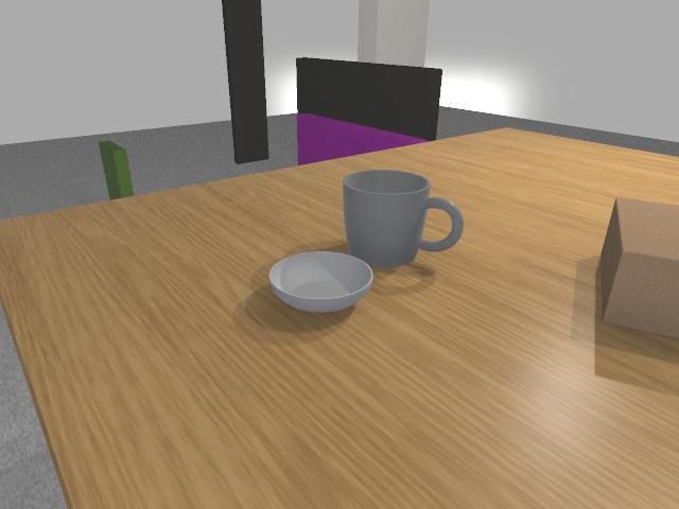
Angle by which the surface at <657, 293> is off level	90°
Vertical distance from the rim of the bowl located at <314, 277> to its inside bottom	2 cm
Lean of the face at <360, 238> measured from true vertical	7°
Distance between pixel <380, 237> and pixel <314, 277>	7 cm
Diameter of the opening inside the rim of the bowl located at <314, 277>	8 cm
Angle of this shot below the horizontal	25°
